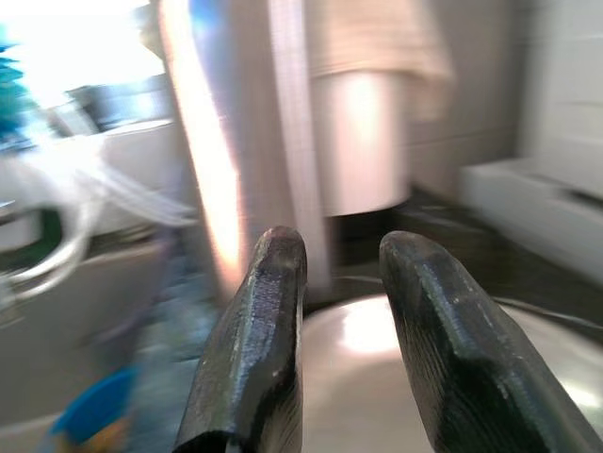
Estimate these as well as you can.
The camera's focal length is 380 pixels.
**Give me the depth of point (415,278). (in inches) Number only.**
2.9

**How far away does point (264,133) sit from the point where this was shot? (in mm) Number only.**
243

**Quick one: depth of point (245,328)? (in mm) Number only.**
60

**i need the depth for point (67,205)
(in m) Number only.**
0.348

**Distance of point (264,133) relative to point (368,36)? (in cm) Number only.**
16.5

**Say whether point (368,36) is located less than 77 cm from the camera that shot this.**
Yes.

